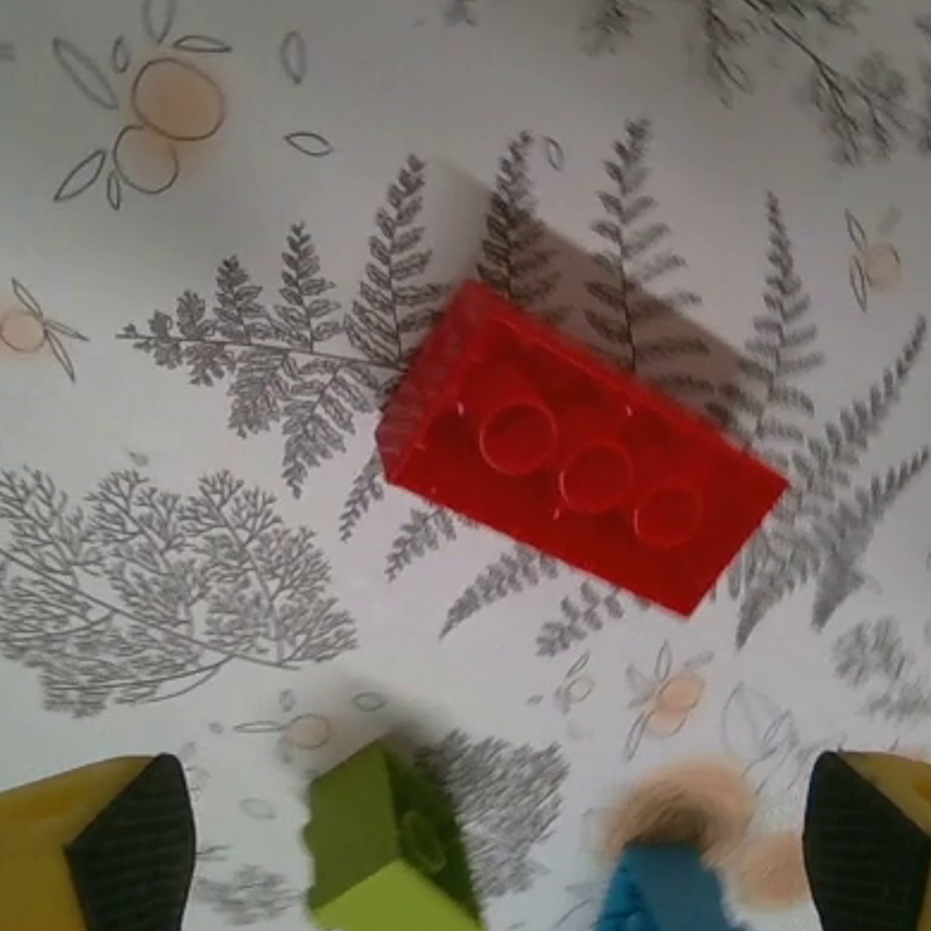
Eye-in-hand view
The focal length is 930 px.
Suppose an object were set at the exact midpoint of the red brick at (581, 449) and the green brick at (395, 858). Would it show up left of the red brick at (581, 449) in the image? Yes.
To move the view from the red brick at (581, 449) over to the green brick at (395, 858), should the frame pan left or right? Left.
